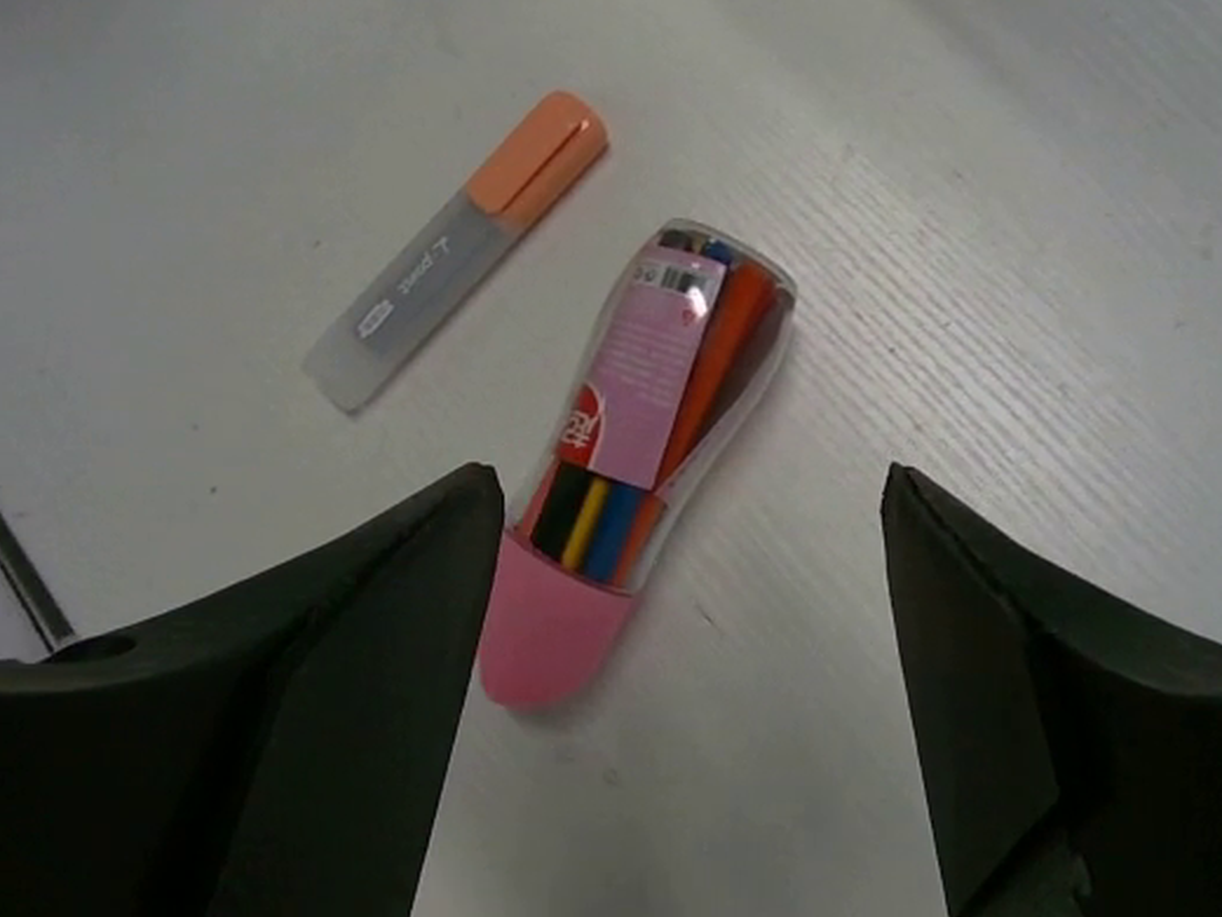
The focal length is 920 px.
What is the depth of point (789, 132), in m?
0.284
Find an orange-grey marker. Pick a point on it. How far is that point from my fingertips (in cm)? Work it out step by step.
Where the fingertips would meet: pixel (691, 489), depth ≈ 14.9 cm
Orange-grey marker: pixel (458, 252), depth ≈ 27.7 cm
Forward = object depth - fingertip depth = 27.7 - 14.9 = 12.8 cm
Right of the fingertips ≈ -7.6 cm
Down from the fingertips ≈ -5.7 cm
Straight-line distance = √(forward² + right² + down²) = √(12.8² + (-7.6)² + (-5.7)²) = 15.9 cm
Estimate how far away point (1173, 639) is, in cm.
8.2
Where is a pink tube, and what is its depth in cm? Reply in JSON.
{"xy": [636, 467], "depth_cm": 23.1}
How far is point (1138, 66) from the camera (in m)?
0.275
